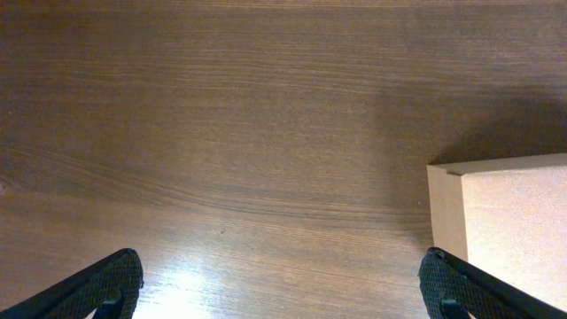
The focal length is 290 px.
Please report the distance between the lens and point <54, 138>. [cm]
~44.4 cm
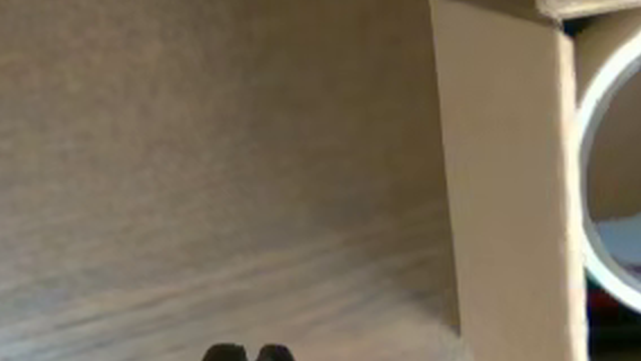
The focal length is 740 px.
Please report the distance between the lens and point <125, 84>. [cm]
~25.1 cm
